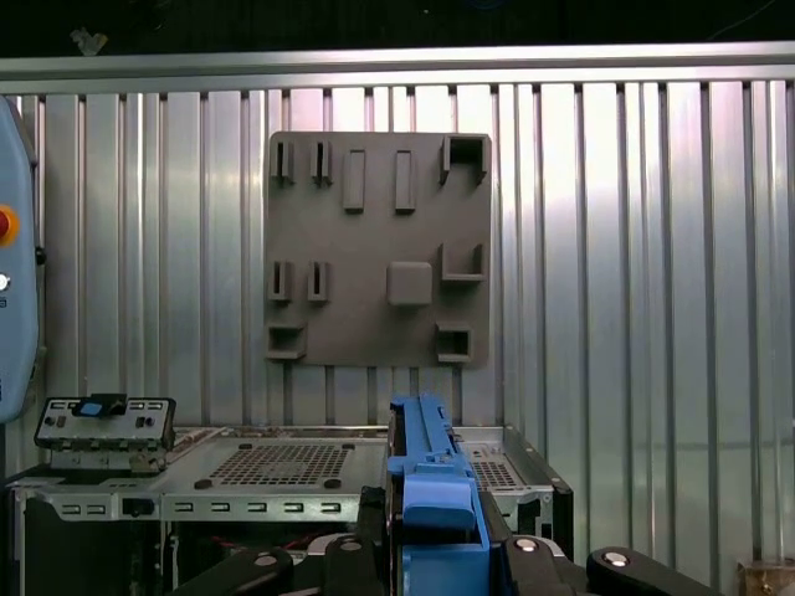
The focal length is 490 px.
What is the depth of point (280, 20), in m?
1.269
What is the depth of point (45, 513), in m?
0.318
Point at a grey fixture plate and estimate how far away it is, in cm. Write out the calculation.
Position in the image: (379, 235)
Edge pixels: (378, 133), (378, 365)
Span in the image = 365 − 133 = 232 px
Actual span ≈ 21.4 cm
Distance = focal length × actual span / span in the image = 490 × 21.4 / 232 = 45.2 cm
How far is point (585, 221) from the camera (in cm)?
46.1
